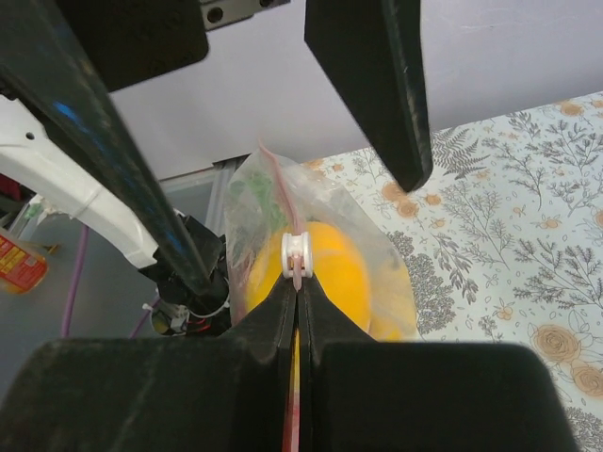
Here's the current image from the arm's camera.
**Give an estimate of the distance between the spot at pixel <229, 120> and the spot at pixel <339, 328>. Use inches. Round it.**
Roughly 24 in.

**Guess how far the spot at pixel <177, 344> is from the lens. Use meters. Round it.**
0.03 m.

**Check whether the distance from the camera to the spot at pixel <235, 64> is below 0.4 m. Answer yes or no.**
no

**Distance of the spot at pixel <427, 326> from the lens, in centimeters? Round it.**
I'd say 42 cm.

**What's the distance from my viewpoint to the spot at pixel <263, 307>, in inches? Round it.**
Somewhere near 4 in.

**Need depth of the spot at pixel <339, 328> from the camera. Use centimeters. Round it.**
Maybe 9 cm.

